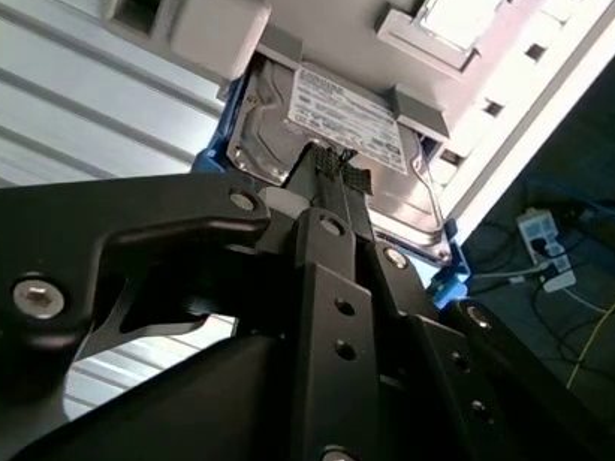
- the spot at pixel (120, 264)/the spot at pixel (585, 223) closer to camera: the spot at pixel (120, 264)
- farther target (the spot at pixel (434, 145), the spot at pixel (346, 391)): the spot at pixel (434, 145)
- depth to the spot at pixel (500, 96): 359 mm
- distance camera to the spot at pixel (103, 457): 61 mm
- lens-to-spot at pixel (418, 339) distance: 98 mm
